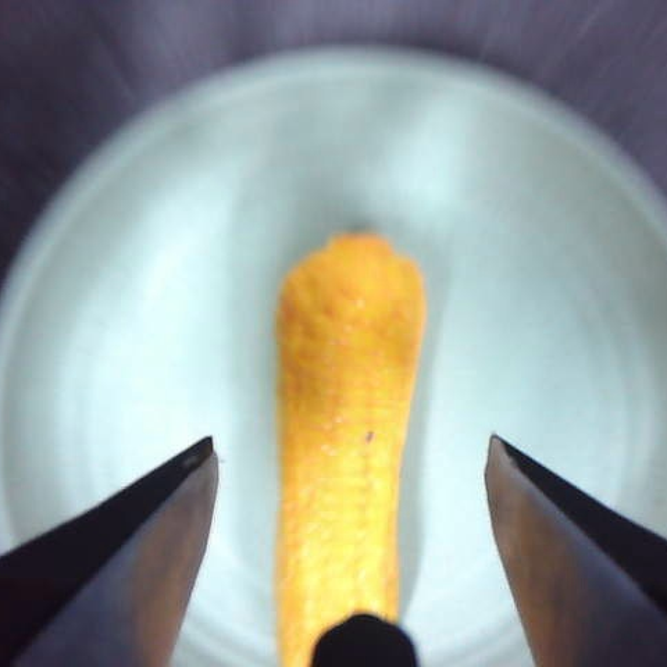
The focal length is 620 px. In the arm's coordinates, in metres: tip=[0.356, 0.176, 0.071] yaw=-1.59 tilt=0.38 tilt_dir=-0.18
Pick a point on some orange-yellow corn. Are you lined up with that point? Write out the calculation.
Orange-yellow corn: at (350, 306)
Spot straight below the gripper: (348, 437)
Gap right in the picture ≈ -0.001 m
Gap up in the picture ≈ 0.032 m
Picture right, in the arm's axes = (cos(yaw), sin(yaw)) = (cos(-1.59), sin(-1.59)) = (-0.019, -1.000)
Picture up, in the arm's axes = (-sin(yaw), cos(yaw)) = (1.000, -0.019)
Move = gap right × picture right + gap up × picture up = -0.001 × (-0.019, -1.000) + 0.032 × (1.000, -0.019) = (0.032, 0.000) m
Target = tip + move = (0.356, 0.176) + (0.032, 0.000) = (0.388, 0.176) m
Length of the move = √(0.032² + 0.000²) = 0.032 m
Lined up (within 0.02 m)? 0.032 ≥ 0.02, so no
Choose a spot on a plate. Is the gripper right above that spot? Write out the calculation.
Plate: at (575, 341)
Spot straight below the gripper: (348, 437)
Gap right in the picture ≈ 0.071 m
Gap up in the picture ≈ 0.025 m
Picture right, in the arm's axes = (cos(yaw), sin(yaw)) = (cos(-1.59), sin(-1.59)) = (-0.019, -1.000)
Picture up, in the arm's axes = (-sin(yaw), cos(yaw)) = (1.000, -0.019)
Move = gap right × picture right + gap up × picture up = 0.071 × (-0.019, -1.000) + 0.025 × (1.000, -0.019) = (0.024, -0.071) m
Target = tip + move = (0.356, 0.176) + (0.024, -0.071) = (0.380, 0.105) m
Length of the move = √(0.024² + (-0.071)²) = 0.075 m
Lined up (within 0.02 m)? 0.075 ≥ 0.02, so no
